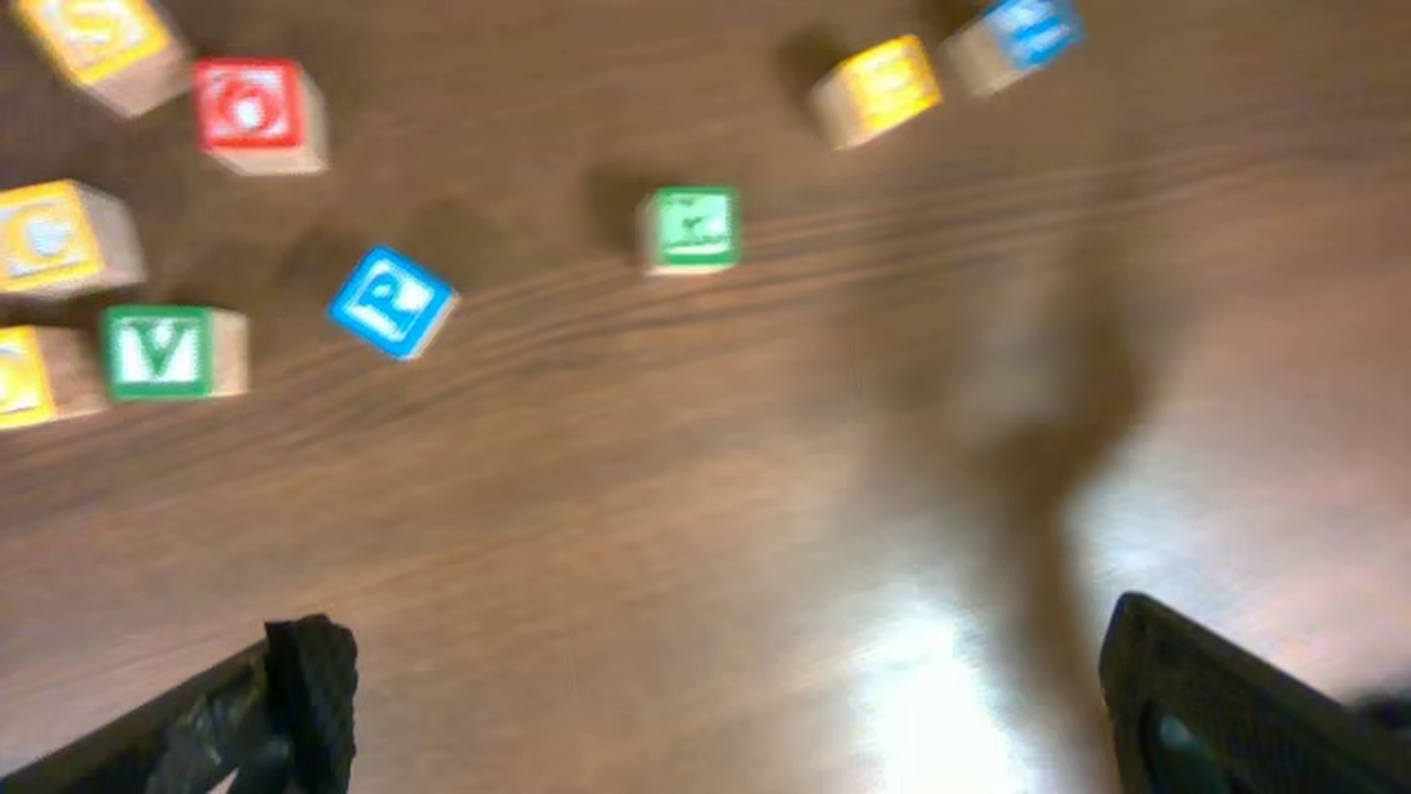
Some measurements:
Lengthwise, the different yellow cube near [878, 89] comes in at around 4.9 centimeters.
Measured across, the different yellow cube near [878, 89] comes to 3.2 centimeters.
